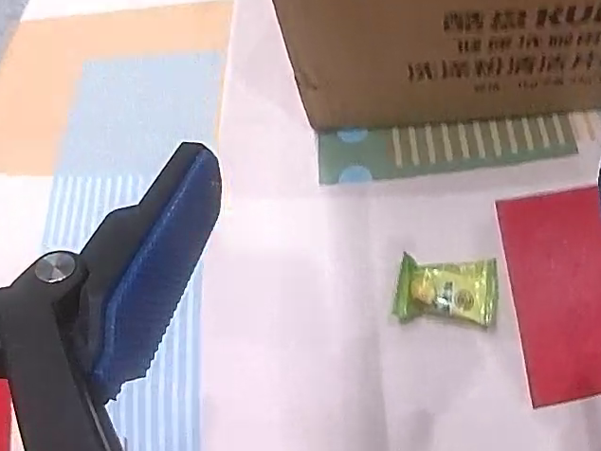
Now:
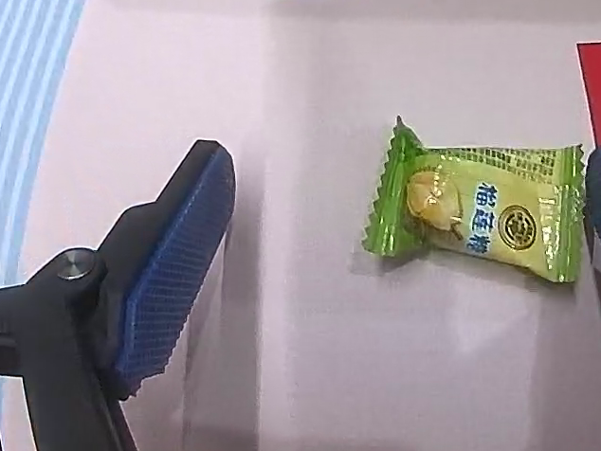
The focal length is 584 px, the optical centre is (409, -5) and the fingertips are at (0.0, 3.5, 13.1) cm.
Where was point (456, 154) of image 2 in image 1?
[434, 268]
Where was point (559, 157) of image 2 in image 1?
[485, 264]
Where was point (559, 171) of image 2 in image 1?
[485, 272]
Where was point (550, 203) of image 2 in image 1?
[481, 287]
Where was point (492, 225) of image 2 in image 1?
[451, 300]
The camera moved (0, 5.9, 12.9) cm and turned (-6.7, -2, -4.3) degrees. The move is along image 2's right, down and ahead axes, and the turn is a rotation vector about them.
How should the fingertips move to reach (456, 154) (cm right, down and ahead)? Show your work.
Same point in image 1: (434, 268)
Lens distortion: too large to triangulate
Depth by eye: about 12.1 cm
Right of the camera = (x - centre x) * depth / focal length = (456 - 409) * 12.1 / 584 = 1.0 cm
Down from the camera = (y - centre y) * depth / focal length = (154 - (-5)) * 12.1 / 584 = 3.3 cm
From the fingertips = (right, down, depth) - fingertips = (1.0, 3.3, 12.1) - (0.0, 3.5, 13.1) = (1.0, -0.2, -1.0) cm
Would closing now pinch that exact spot? yes
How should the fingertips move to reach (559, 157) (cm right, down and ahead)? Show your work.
Same point in image 1: (485, 264)
Lens distortion: significant, but it mostly cancels in the depth
Corrected for the turn = (485, 264) rotated by (6.7, 2, 4.3) degrees = (485, 192)
Parallax in x = 485 - 559 = -74 px
Pixels from centre = 485 - 409 = 76 px
Depth = (focal length * move right - pixels from centre * move ahead) / parallax = (584 * 0 - 76 * 12.9) / (-74) = (0 - 980.4) / (-74) = -980.4 / (-74) = 13.2 cm
Right of the camera: about 3.6 cm
Down from the camera: about 3.9 cm
From the fingertips = (right, down, depth) - fingertips = (3.6, 3.9, 13.2) - (0.0, 3.5, 13.1) = (3.6, 0.4, 0.1) cm
Would closing now pinch that exact spot? maybe
